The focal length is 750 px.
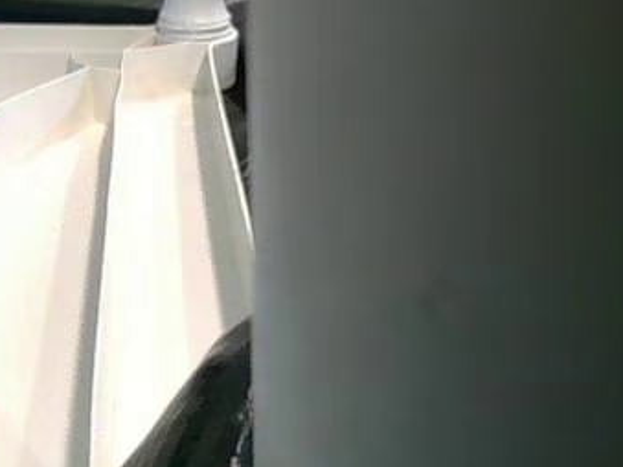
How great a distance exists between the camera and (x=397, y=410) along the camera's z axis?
61 millimetres

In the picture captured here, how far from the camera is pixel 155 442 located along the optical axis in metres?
0.08

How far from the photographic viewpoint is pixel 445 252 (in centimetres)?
6.8

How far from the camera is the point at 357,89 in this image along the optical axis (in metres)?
0.07

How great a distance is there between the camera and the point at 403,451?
61 millimetres

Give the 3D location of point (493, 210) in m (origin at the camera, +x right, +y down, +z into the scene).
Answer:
(0.014, -0.002, 0.054)

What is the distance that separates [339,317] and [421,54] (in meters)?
0.03

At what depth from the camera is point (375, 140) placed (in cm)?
7.2

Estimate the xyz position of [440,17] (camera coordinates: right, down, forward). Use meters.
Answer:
(0.012, -0.019, 0.066)

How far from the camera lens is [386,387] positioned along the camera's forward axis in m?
0.06

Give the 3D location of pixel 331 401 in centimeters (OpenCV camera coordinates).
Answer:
(0.2, 1.4, 6.4)

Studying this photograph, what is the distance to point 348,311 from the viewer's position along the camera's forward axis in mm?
64

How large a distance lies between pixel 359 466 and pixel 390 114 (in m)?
0.03

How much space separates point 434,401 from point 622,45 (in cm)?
3.0

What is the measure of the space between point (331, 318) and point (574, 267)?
2.2 cm

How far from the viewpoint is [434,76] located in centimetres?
6.7
